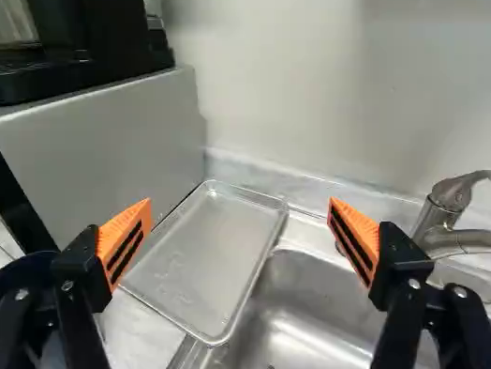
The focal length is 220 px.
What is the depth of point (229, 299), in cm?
36.4
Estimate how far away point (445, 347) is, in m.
0.09
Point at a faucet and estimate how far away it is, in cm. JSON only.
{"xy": [449, 199], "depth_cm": 32.1}
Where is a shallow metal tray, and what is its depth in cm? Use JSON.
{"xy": [197, 268], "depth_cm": 41.6}
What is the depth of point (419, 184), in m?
0.44
